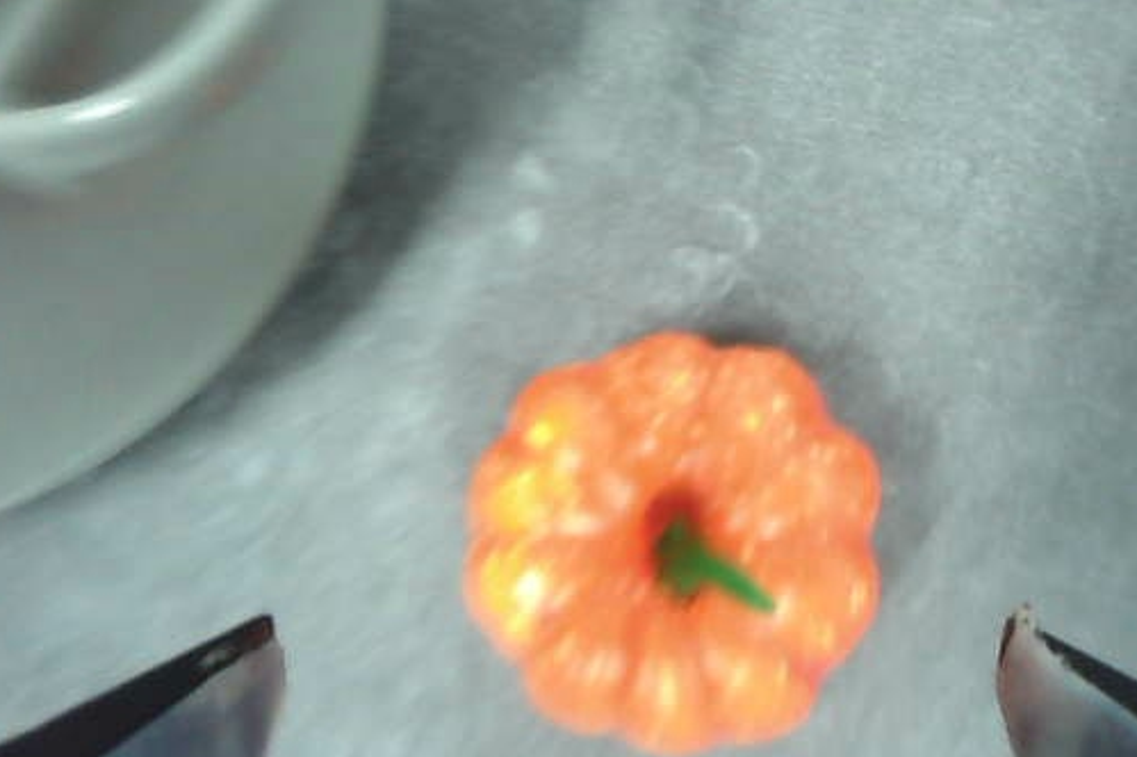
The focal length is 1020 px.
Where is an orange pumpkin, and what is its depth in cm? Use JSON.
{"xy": [675, 575], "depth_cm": 18.3}
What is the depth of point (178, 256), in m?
0.189
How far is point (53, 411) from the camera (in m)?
0.196
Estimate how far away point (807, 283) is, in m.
0.241
